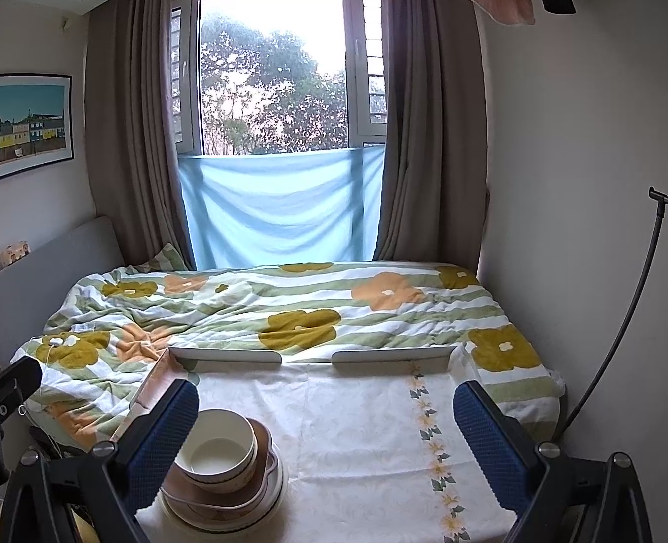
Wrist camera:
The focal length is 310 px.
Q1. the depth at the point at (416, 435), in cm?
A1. Somewhere near 42.9 cm.

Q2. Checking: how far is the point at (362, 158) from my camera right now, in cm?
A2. The camera is 162.9 cm from the point at (362, 158).

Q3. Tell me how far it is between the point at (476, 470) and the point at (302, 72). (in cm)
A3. It's about 184.5 cm.

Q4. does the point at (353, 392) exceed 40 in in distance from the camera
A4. Nope

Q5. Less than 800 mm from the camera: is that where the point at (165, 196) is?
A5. Nope

